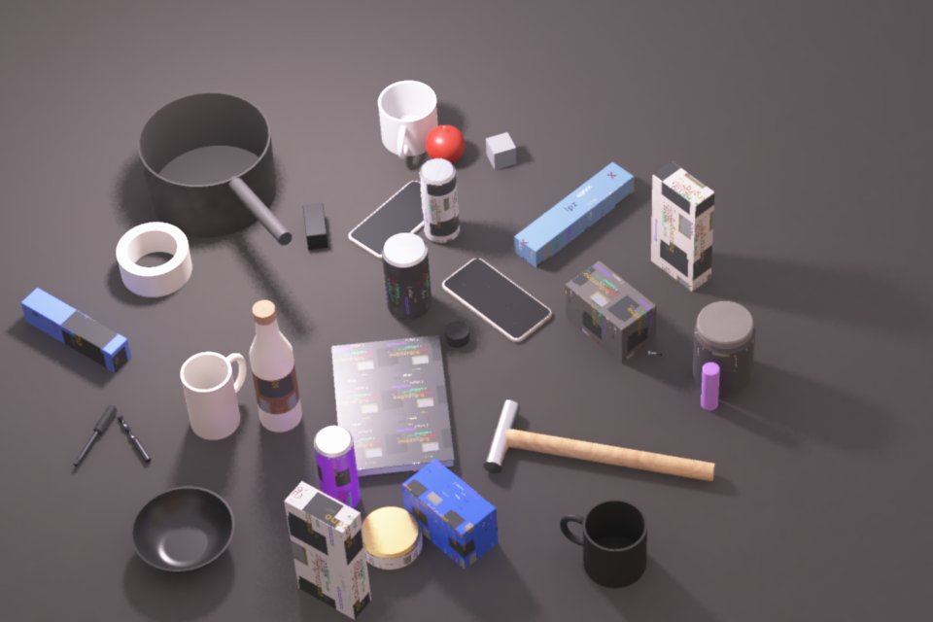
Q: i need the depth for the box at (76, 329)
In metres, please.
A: 3.59
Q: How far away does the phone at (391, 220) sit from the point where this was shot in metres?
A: 3.75
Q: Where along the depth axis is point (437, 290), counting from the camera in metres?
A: 3.66
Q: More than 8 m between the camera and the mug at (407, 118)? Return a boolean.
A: False
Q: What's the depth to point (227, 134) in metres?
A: 3.85
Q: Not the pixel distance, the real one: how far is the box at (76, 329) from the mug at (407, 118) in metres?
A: 0.65
